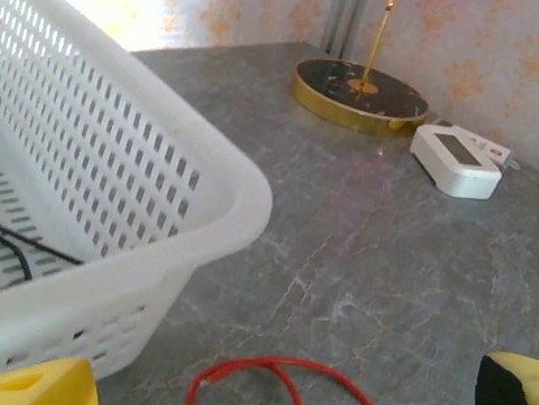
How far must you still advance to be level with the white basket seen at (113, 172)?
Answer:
16.3 centimetres
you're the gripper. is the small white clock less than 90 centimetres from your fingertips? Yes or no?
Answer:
Yes
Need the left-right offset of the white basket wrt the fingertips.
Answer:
Left by 8.4 centimetres
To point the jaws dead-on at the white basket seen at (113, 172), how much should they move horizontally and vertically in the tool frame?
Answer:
Left by 8.4 centimetres; down by 2.9 centimetres
